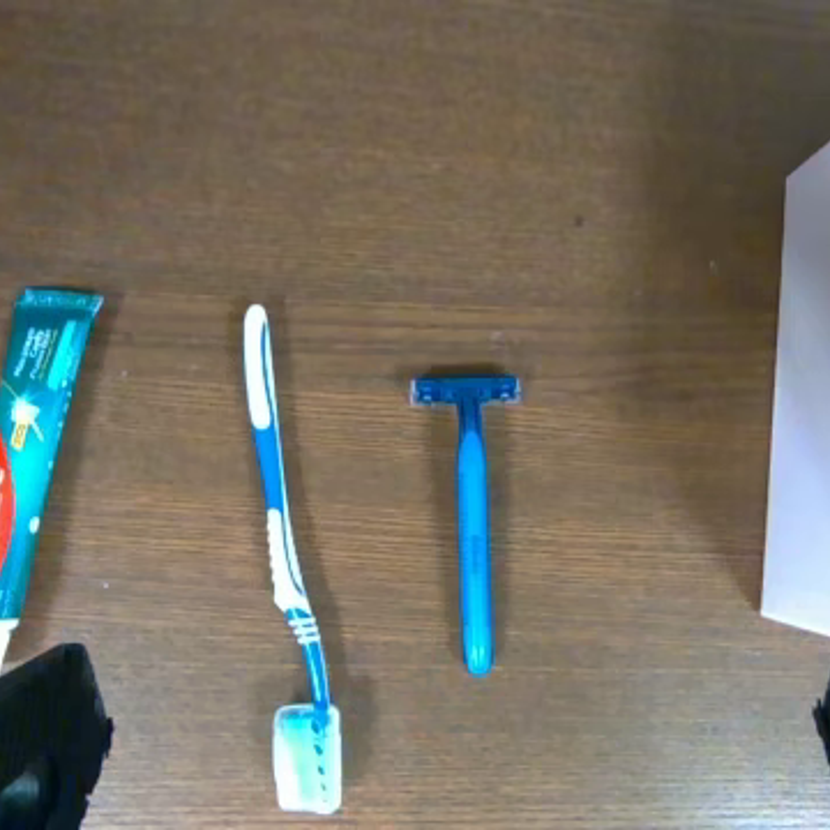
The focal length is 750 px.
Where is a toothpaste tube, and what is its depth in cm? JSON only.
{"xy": [56, 312], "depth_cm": 28.4}
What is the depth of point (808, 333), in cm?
29.4
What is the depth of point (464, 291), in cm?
30.9
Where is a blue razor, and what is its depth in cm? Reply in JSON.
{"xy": [480, 390], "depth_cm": 29.5}
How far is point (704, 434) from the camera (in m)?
0.311
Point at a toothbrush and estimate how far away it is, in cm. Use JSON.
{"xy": [307, 722], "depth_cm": 27.2}
